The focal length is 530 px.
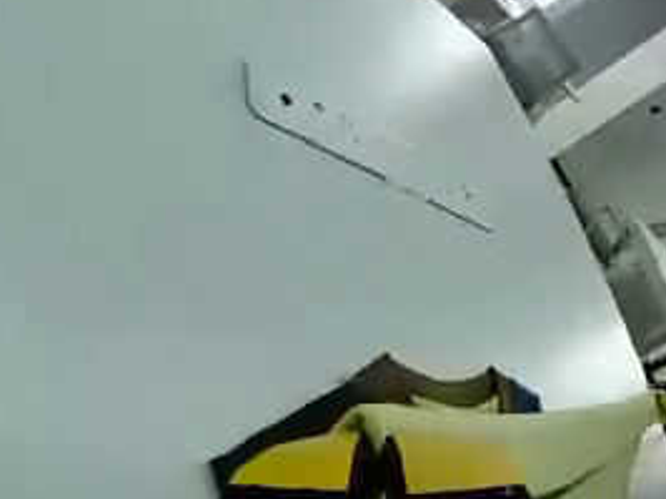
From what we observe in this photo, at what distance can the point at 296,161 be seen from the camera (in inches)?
12.02

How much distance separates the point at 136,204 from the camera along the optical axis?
20.4 centimetres

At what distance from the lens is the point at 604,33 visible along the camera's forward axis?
3.731m

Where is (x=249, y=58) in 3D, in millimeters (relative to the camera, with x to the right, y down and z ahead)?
(-55, -121, 322)

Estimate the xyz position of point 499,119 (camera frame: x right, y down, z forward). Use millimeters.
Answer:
(254, -198, 762)

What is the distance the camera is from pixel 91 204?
18.7 centimetres

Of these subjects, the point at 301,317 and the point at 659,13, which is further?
the point at 659,13

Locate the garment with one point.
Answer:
(547,445)

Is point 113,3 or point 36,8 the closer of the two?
point 36,8

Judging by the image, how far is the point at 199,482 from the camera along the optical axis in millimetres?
164

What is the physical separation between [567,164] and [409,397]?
5.274 meters

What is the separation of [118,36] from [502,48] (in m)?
2.804

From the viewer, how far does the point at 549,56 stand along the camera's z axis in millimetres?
2577

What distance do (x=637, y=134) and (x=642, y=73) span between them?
863mm

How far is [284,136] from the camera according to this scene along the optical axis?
309 millimetres

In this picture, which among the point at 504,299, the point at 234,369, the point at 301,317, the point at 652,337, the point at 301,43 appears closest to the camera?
the point at 234,369

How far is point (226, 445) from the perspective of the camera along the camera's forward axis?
18.0cm

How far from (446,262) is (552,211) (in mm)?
422
